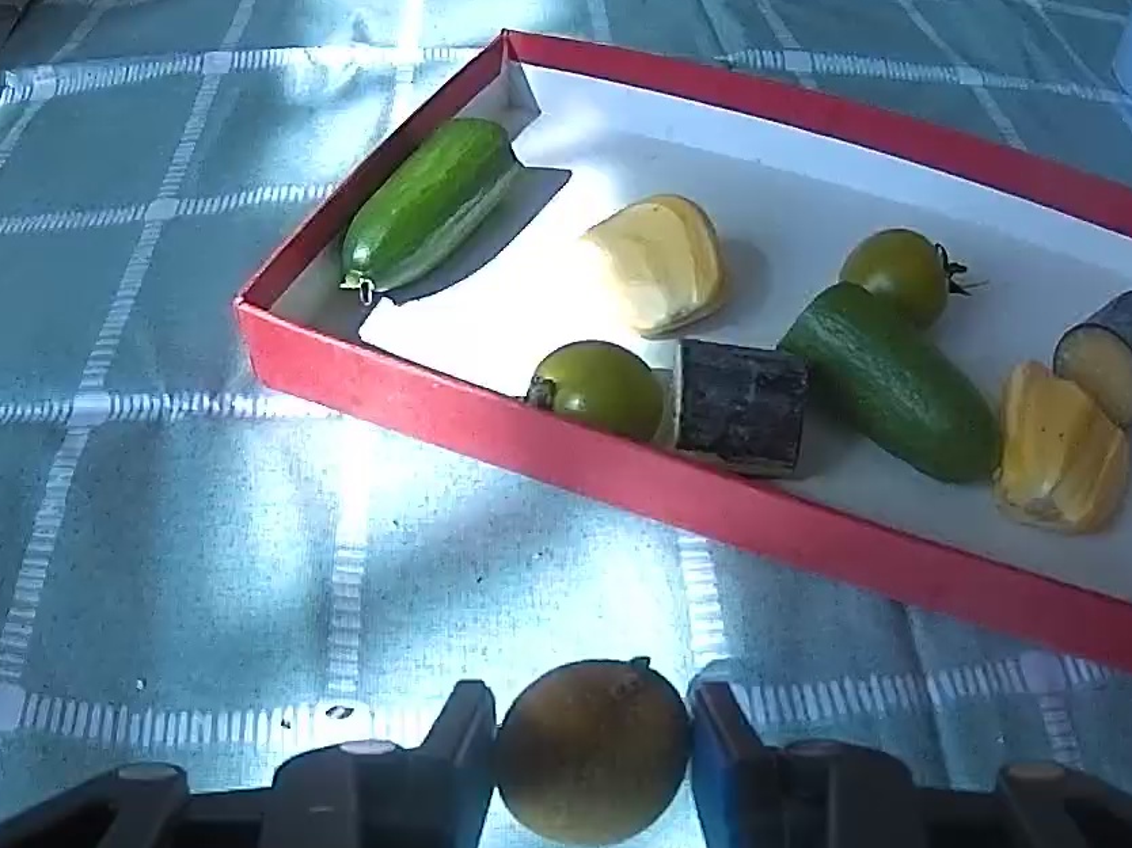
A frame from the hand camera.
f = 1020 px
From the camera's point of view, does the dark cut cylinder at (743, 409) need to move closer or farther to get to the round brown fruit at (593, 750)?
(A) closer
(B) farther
A
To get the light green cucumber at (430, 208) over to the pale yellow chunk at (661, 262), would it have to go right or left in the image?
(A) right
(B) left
A
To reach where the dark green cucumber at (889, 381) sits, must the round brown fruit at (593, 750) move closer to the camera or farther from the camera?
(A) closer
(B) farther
B
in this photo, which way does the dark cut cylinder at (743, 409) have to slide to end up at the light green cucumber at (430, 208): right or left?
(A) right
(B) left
B
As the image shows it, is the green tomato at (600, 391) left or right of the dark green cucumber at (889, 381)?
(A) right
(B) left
B
